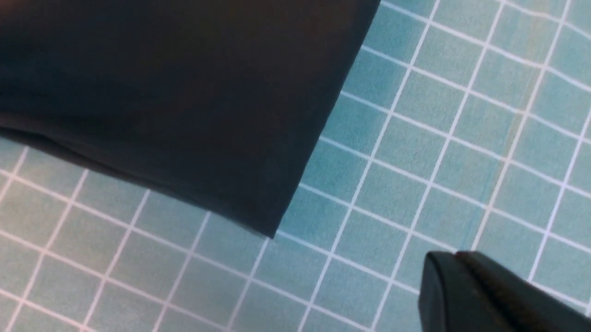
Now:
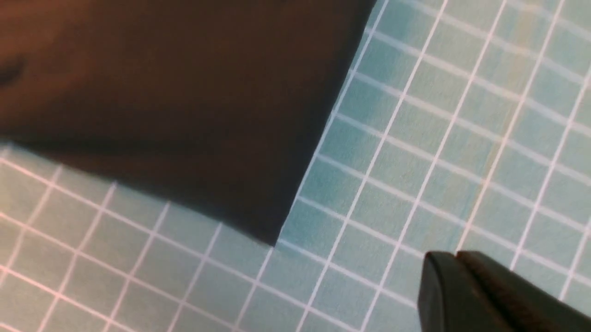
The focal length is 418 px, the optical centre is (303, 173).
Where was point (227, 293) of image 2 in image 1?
[217, 292]
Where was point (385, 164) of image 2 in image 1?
[393, 142]
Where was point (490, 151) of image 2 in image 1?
[510, 125]
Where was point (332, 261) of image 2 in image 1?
[336, 252]
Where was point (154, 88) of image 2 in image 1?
[128, 61]
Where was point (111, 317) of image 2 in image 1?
[84, 323]
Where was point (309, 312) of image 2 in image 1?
[312, 310]
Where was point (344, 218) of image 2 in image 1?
[348, 205]
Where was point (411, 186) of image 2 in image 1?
[423, 166]
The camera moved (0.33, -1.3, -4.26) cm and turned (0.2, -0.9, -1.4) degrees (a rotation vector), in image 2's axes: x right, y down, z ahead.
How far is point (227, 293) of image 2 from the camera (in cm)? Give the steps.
Match in image 1: (217, 292)
Lens distortion: small
Without the rotation = (217, 292) rotated by (-0.2, 0.9, 1.4) degrees = (221, 291)
Disparity in x = 221 - 227 = -6 px, too small to triangulate
Depth by eye ~ 34.8 cm
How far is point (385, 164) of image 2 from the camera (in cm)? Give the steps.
Match in image 1: (393, 142)
Lens distortion: small
Without the rotation = (393, 142) rotated by (-0.2, 0.9, 1.4) degrees = (401, 146)
Disparity in y = 146 - 164 = -18 px
Pixels from centre = 146 - 173 = -27 px
Depth = (focal length * move down - pixels from centre * move ahead) / disparity = (418 * (-1.3) - (-27) * (-4.26)) / (-18) = (-543.4 - 115.02) / (-18) = -658.42 / (-18) = 36.6 cm
